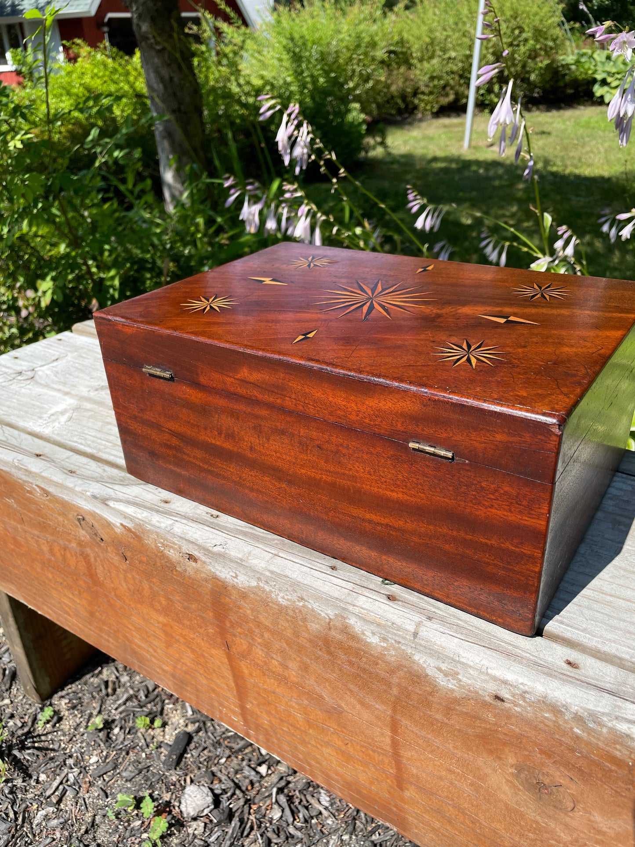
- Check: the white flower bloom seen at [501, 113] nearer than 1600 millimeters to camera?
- yes
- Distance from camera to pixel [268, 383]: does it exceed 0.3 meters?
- yes
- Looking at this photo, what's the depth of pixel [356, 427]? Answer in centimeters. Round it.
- 52 centimeters
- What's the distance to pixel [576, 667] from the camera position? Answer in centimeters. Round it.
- 49 centimeters
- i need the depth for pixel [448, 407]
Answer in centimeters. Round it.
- 48 centimeters
